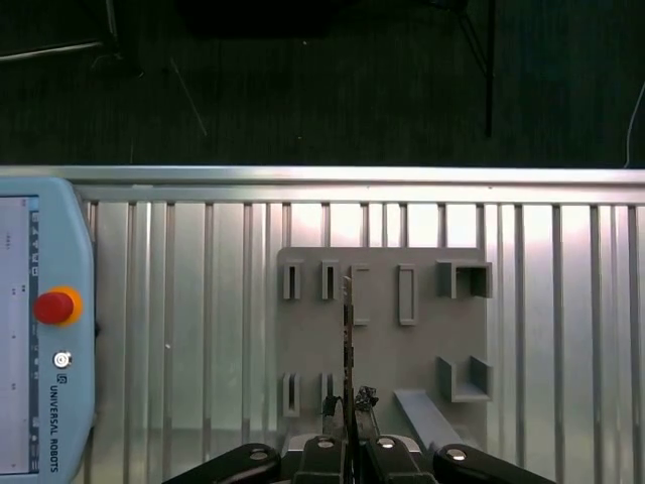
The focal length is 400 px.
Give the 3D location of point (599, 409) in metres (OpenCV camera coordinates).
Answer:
(0.283, 0.165, 0.402)

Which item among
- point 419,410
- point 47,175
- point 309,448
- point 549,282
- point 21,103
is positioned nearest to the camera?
point 309,448

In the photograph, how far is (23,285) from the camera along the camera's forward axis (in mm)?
373

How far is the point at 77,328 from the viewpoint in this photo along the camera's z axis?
369mm

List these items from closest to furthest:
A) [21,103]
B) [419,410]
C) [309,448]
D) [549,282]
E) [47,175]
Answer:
[309,448] → [419,410] → [47,175] → [549,282] → [21,103]

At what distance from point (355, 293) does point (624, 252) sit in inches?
11.19

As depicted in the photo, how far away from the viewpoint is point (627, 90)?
1.23 m

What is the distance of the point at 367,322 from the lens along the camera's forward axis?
0.39 metres

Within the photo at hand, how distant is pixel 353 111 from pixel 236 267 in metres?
0.93

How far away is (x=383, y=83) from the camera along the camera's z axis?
3.988 feet

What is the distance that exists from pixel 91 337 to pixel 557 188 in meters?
0.48

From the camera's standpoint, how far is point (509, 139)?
121.1 cm

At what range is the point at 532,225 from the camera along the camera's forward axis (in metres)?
0.41

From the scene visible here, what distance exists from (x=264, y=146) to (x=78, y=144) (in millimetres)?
573

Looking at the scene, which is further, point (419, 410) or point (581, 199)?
point (581, 199)

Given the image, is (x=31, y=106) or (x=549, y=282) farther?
(x=31, y=106)

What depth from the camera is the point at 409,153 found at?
1.20m

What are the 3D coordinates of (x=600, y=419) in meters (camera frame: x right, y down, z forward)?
(0.284, 0.175, 0.402)

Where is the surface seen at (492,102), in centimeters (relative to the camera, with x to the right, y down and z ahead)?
(50.8, -43.0, 117.6)

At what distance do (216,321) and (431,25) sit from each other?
1.21 meters

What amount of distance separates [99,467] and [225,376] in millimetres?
157

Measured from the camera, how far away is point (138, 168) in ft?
1.33

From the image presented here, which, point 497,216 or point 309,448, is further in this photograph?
point 497,216
